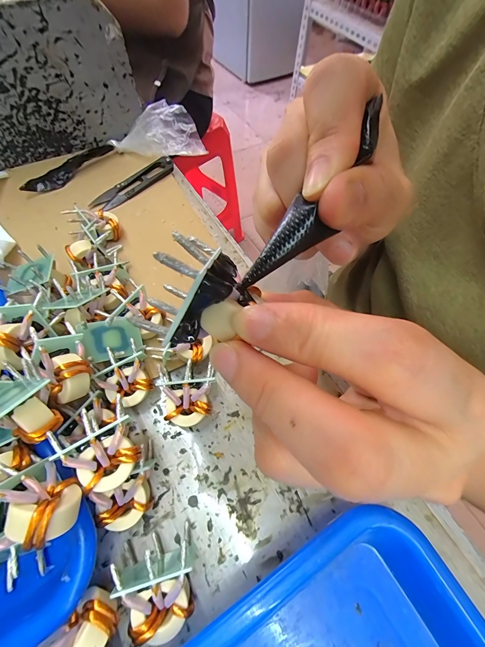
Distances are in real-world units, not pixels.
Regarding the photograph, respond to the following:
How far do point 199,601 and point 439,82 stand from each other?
332mm

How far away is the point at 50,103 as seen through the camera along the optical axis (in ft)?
0.943

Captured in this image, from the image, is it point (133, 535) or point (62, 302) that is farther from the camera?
point (62, 302)

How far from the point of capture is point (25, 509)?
117mm

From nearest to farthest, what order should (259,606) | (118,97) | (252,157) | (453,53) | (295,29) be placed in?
1. (259,606)
2. (453,53)
3. (118,97)
4. (252,157)
5. (295,29)

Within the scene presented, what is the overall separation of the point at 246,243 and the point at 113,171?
38.16 inches

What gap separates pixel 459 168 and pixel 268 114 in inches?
76.62

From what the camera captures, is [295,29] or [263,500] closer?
[263,500]

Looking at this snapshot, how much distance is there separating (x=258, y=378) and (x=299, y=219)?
0.181 ft

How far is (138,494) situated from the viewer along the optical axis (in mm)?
160

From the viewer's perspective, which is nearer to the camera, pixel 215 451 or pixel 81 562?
pixel 81 562

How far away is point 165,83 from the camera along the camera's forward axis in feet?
1.926

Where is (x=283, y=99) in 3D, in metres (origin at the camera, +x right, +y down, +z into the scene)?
(0.260, -1.415, 1.752)

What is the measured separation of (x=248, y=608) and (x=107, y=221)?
0.291 metres

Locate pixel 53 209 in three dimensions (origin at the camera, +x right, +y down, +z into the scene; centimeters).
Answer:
(-19.5, -11.8, 28.6)

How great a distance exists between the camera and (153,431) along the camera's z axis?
0.627 feet

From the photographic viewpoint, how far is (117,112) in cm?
32.4

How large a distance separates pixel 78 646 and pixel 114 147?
0.405 meters

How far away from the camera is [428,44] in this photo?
0.169 m

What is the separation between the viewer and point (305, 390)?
0.067 metres

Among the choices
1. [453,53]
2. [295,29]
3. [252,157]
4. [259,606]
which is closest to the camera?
[259,606]

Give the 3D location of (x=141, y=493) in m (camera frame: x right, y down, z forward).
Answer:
(-0.059, 0.098, 0.161)

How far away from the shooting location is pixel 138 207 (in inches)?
11.49
